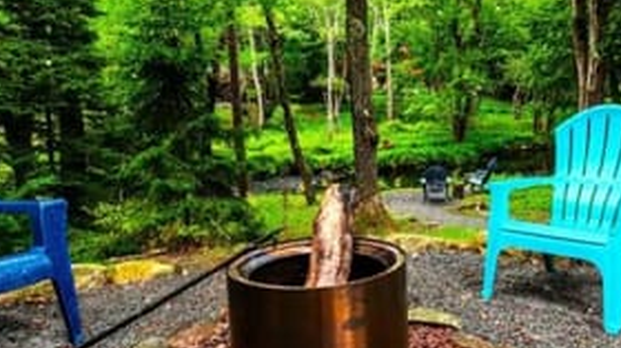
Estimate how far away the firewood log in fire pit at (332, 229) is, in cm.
147.4
